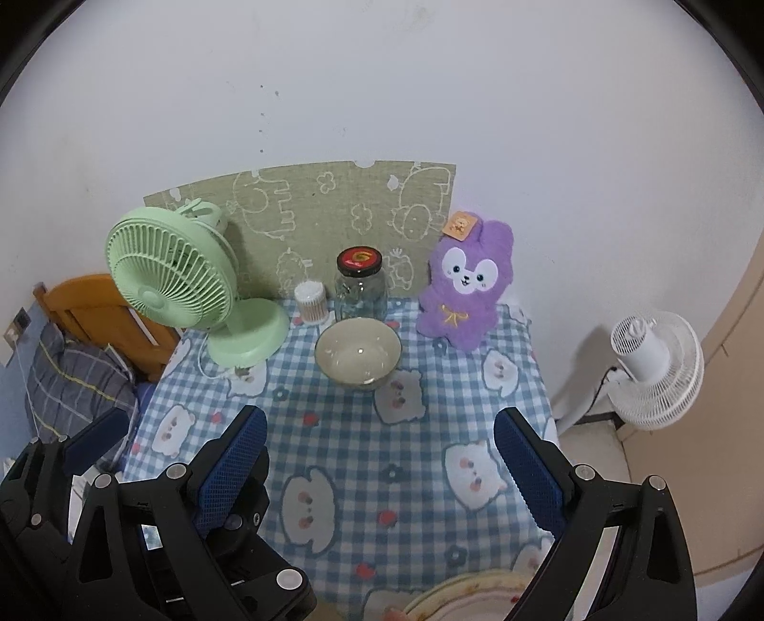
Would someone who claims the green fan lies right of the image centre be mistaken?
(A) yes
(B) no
A
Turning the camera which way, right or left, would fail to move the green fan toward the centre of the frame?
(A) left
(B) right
B
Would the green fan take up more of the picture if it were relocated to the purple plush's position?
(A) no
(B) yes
A
